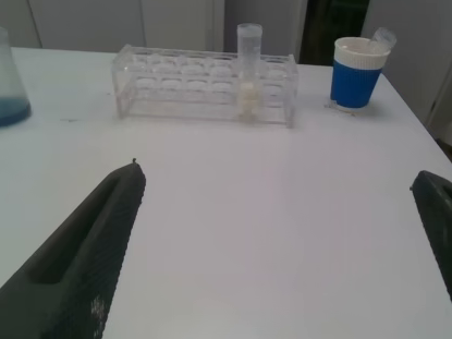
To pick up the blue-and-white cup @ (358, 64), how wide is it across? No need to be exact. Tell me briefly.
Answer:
The width of the blue-and-white cup @ (358, 64) is 6 centimeters.
